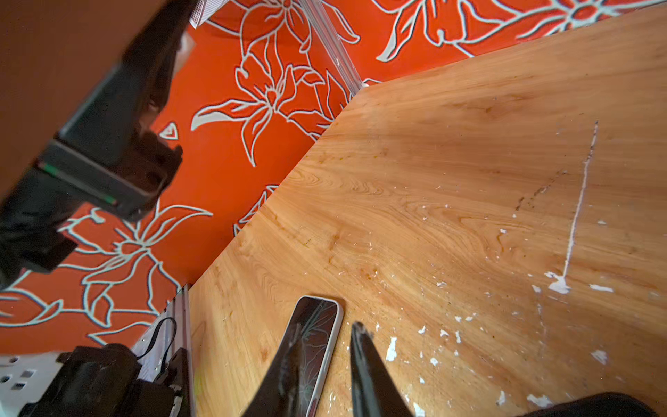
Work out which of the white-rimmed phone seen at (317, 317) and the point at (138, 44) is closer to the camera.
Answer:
the point at (138, 44)
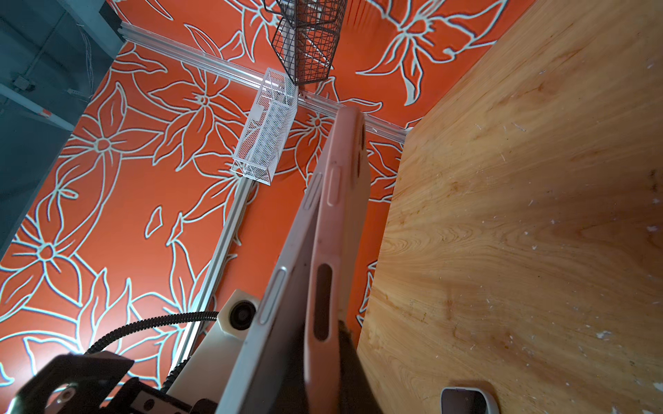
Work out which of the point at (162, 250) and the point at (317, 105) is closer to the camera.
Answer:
the point at (162, 250)
